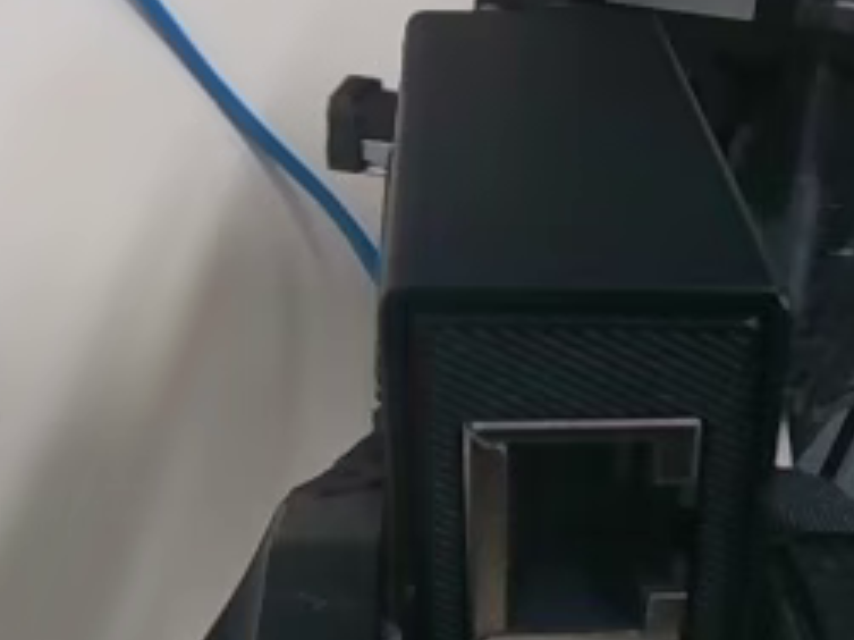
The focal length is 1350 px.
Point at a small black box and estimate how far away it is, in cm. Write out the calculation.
Position in the image: (583, 308)
Edge pixels: (389, 522), (757, 522)
Size in the image = 757 - 389 = 368 px
Real size ≈ 2.0 cm
Distance from the camera = focal length × real size / size in the image = 1350 × 2.0 / 368 = 7.3 cm
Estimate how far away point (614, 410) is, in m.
0.07
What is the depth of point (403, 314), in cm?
7.2
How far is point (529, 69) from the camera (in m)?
0.10
